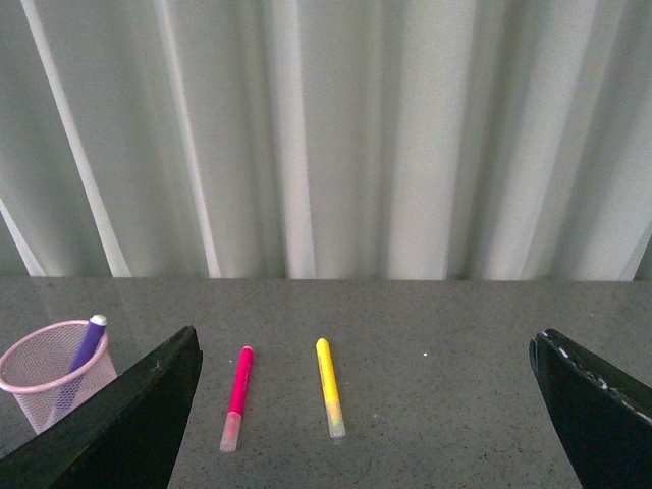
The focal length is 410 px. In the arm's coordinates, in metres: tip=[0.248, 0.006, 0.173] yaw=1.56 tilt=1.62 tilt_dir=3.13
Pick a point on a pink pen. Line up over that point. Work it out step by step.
Pink pen: at (238, 396)
Where the gripper would land: below the image
Offset right in the image ≈ -0.111 m
Offset up in the image ≈ 0.234 m
Image right, in the arm's axes = (cos(yaw), sin(yaw)) = (cos(1.56), sin(1.56)) = (0.011, 1.000)
Image up, in the arm's axes = (-sin(yaw), cos(yaw)) = (-1.000, 0.011)
Move = offset right · image right + offset up · image up = -0.111 · (0.011, 1.000) + 0.234 · (-1.000, 0.011) = (-0.235, -0.108) m
Goal = tip + move = (0.248, 0.006) + (-0.235, -0.108) = (0.013, -0.102) m
Length of the move = √((-0.235)² + (-0.108)²) = 0.259 m
Lined up before moving (within 0.02 m)? 0.259 ≥ 0.02, so no
